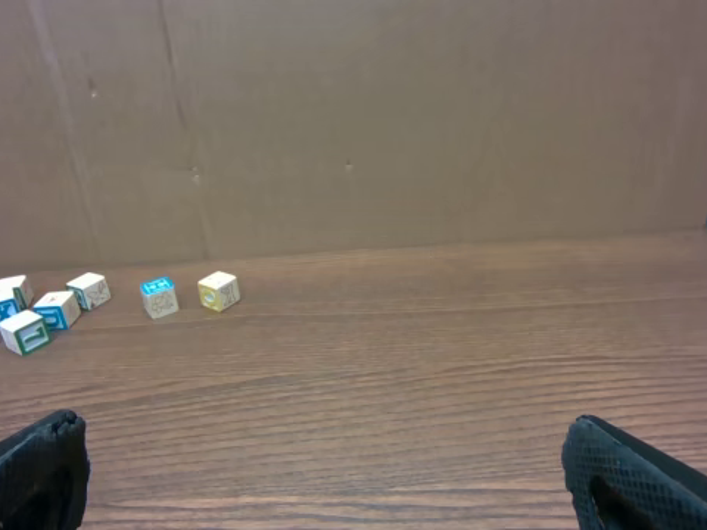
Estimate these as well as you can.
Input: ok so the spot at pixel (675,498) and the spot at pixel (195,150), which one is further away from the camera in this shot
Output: spot at pixel (195,150)
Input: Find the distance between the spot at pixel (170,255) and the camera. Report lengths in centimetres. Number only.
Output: 64.0
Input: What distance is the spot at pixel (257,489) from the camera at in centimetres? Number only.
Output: 30.2
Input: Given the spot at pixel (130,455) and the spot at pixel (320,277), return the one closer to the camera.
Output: spot at pixel (130,455)
